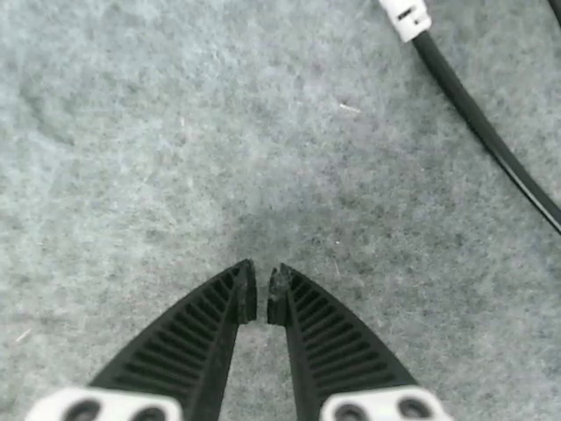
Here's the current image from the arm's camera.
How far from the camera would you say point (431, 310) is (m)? 0.135
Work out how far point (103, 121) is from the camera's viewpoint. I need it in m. 0.116
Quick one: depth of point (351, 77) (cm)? 12.1
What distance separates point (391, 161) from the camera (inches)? 5.0
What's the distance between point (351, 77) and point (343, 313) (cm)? 7.0
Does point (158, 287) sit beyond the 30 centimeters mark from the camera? no
